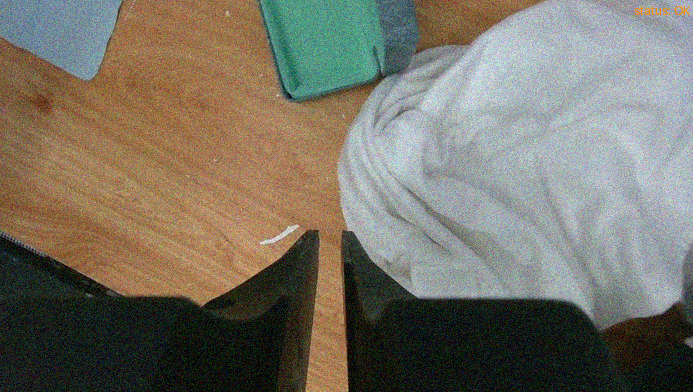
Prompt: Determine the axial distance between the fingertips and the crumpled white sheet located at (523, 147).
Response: Approx. 0.084 m.

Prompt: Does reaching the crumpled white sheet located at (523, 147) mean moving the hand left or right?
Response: Right.

